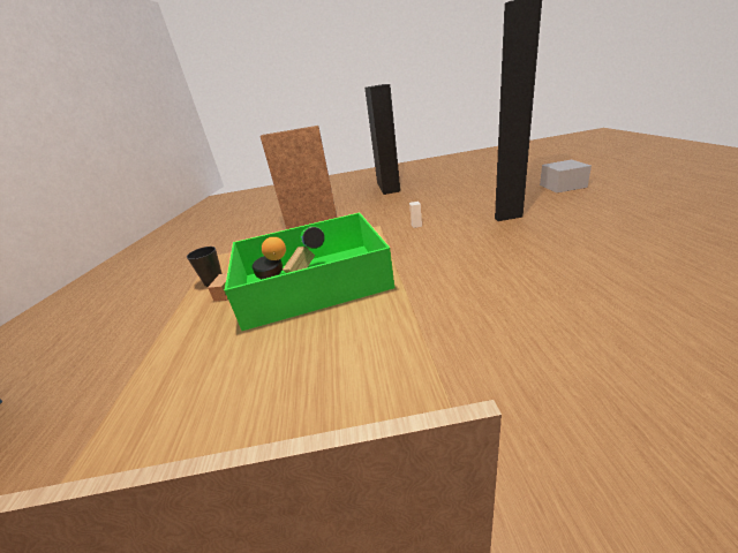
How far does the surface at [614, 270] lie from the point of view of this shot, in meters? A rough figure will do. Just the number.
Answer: 2.10
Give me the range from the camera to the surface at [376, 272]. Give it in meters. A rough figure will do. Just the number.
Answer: 0.86
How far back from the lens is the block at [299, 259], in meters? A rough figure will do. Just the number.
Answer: 0.97
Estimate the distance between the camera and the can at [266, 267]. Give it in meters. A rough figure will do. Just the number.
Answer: 0.97
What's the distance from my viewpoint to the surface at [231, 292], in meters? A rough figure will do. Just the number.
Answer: 0.78
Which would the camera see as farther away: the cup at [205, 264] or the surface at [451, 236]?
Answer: surface at [451, 236]
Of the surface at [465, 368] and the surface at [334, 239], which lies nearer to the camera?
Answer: surface at [334, 239]
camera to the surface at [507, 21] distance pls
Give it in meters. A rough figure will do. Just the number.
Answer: 2.25
